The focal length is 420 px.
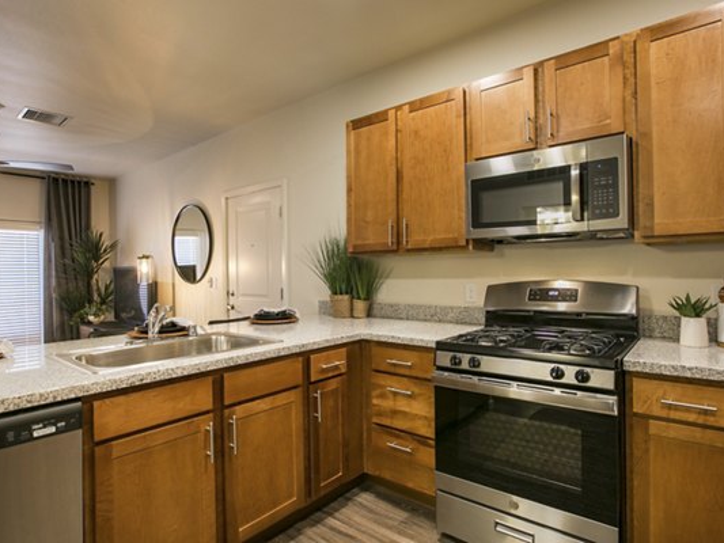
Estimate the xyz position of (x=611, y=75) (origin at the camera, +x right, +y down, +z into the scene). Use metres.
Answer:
(1.11, -0.87, 1.84)

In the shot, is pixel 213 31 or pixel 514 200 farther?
pixel 213 31

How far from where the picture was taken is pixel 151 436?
5.08 ft

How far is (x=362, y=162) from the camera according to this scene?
280 centimetres

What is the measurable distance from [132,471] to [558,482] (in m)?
1.59

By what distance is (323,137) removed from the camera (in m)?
3.40

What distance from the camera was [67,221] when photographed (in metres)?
5.86

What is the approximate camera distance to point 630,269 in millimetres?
2038

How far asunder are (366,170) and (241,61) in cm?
114

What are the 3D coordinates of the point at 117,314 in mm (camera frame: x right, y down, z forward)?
(-3286, 578, 5833)

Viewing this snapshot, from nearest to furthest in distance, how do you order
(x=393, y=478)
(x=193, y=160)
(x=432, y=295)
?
(x=393, y=478)
(x=432, y=295)
(x=193, y=160)

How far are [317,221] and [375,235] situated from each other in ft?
2.85

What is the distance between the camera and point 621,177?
177cm

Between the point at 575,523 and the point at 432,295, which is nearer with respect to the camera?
the point at 575,523

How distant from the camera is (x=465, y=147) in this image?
7.56ft

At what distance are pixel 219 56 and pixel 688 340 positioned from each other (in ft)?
10.0

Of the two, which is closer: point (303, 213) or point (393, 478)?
point (393, 478)

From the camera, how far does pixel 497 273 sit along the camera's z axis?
248cm

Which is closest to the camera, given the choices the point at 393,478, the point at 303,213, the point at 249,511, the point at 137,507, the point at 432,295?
the point at 137,507

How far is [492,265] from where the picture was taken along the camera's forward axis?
8.23ft

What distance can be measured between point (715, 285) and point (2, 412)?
2667 mm

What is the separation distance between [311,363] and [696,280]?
184 cm

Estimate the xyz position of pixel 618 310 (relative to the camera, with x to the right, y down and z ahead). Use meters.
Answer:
(1.24, 0.19, 1.99)
